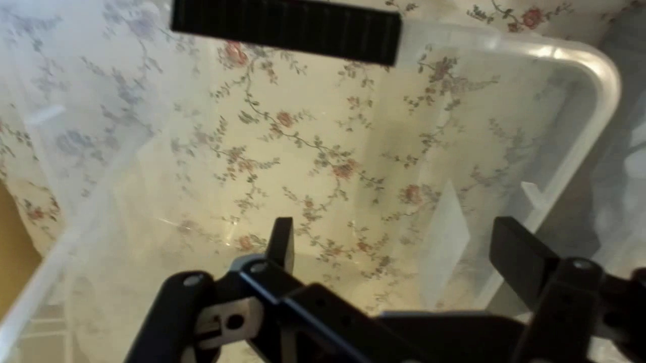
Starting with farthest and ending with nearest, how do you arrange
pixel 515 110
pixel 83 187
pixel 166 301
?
pixel 83 187, pixel 515 110, pixel 166 301

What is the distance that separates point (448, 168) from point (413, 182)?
0.06 m

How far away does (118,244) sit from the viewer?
0.74m

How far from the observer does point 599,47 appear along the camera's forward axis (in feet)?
1.43

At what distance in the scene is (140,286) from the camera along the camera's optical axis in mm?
808

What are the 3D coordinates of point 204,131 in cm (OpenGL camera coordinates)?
(-18.9, 8.2, -57.8)

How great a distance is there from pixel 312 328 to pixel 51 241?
0.85 meters

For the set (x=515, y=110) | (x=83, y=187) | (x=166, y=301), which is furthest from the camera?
(x=83, y=187)

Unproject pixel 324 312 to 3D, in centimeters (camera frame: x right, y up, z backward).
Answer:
(0.0, -3.0, -8.7)

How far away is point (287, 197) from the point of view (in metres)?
0.64

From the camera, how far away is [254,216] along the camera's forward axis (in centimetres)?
67.5

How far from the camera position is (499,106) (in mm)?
490

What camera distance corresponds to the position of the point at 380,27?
0.660 feet

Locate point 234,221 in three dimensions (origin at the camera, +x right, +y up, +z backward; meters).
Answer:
(-0.169, -0.070, -0.687)

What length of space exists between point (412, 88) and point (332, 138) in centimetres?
13.7

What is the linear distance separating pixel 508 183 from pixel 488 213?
6.0 centimetres

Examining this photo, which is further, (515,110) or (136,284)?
(136,284)

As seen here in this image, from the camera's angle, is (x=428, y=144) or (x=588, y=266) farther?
(x=428, y=144)

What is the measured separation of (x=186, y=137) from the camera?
23.08 inches

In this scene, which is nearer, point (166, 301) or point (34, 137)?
point (166, 301)

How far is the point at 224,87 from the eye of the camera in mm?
532

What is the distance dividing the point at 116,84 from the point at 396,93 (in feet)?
1.31

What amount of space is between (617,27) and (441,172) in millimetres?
264
